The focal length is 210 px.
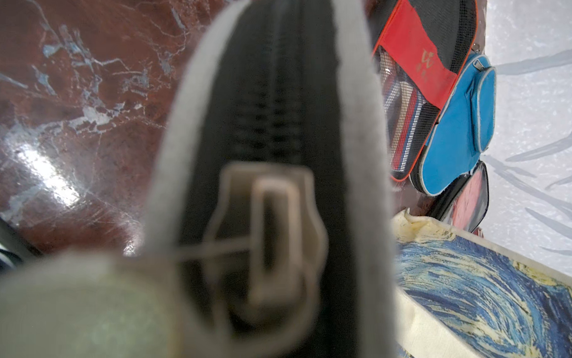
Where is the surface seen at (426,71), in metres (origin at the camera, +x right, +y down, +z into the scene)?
(0.184, -0.132, 0.277)

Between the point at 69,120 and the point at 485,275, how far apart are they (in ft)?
1.39

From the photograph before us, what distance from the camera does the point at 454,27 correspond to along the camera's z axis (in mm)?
308

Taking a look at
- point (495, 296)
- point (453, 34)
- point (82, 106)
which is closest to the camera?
point (82, 106)

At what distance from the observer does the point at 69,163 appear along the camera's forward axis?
139mm

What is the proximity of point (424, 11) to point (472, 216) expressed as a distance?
0.49 metres

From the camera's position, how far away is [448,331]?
216 millimetres

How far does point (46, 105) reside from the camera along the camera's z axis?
12.9cm

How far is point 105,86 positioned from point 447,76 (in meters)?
0.41

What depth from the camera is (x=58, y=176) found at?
0.452ft

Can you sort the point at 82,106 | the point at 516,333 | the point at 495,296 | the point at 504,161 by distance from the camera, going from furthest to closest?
the point at 504,161, the point at 495,296, the point at 516,333, the point at 82,106

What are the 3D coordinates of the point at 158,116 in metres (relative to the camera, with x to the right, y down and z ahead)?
(-0.098, -0.045, 0.160)

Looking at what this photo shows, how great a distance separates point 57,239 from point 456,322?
36.4 centimetres

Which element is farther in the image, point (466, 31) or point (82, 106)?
point (466, 31)

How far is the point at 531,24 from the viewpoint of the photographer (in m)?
0.40

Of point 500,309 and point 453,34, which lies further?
point 453,34

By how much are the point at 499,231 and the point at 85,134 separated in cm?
92.1

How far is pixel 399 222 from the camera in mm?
361

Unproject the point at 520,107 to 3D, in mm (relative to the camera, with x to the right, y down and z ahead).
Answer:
(512, -145, 462)

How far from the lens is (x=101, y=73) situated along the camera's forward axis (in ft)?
0.46

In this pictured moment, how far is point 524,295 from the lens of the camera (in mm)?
230

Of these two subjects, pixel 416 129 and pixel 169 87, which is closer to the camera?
pixel 169 87

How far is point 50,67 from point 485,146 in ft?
2.01
